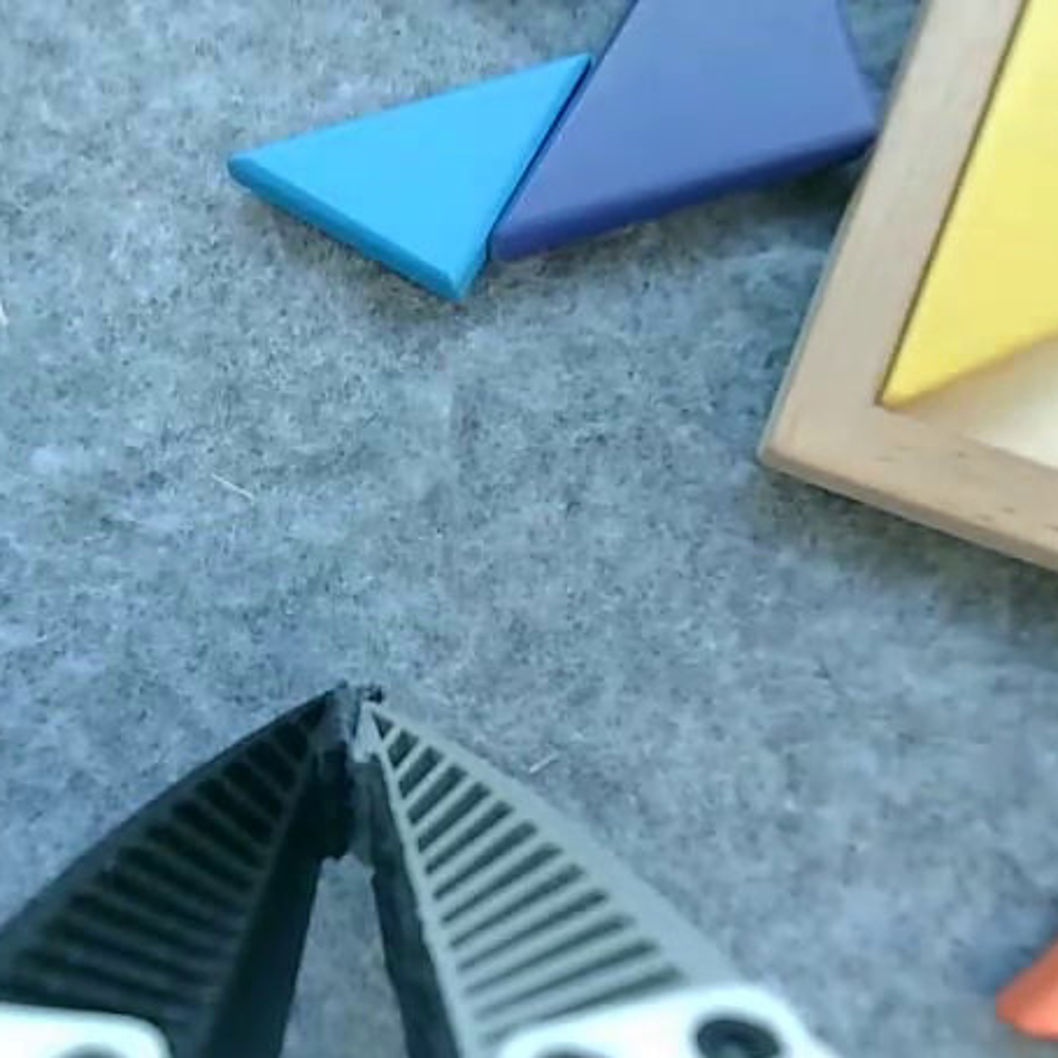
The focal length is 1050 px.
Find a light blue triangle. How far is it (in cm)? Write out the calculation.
Pixel: (415, 173)
Opposite edges: (407, 104), (462, 294)
Span in pixels = √((462 - 407)² + (294 - 104)²) = 198 px
Real span ≈ 2.4 cm
Depth = focal length × real span / span in pixels = 1050 × 2.4 / 198 = 12.7 cm
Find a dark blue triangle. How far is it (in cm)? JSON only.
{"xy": [703, 105], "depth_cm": 12.5}
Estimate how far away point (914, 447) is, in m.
0.117
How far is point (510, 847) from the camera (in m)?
0.098
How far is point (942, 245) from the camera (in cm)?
11.6
